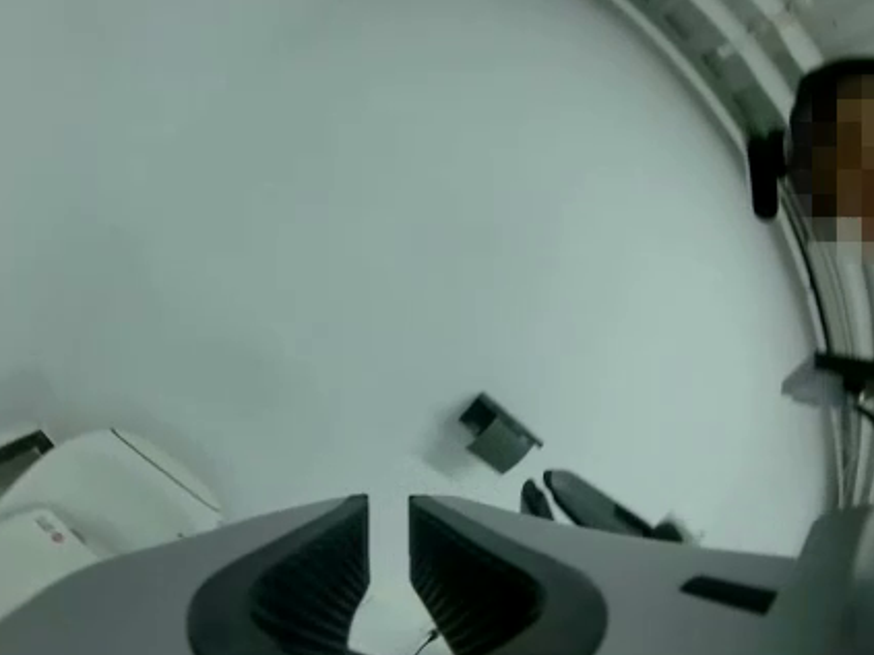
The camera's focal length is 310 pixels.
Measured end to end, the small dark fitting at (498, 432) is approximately 8 inches.
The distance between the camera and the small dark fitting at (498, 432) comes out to 28 inches.
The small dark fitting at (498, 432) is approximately 5 inches in width.
